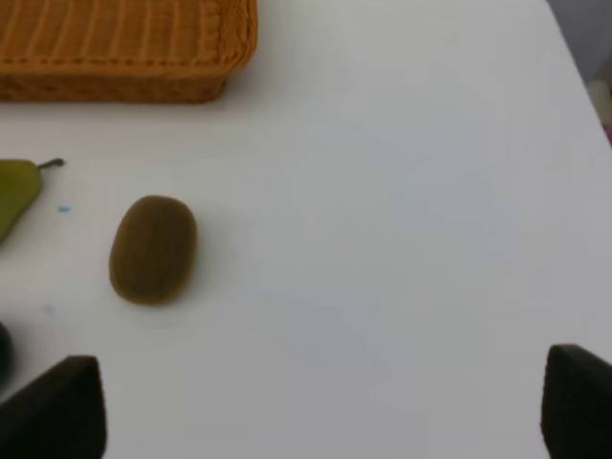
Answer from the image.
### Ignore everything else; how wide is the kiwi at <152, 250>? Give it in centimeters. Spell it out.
six centimetres

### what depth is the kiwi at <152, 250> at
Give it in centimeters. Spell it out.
thirty-nine centimetres

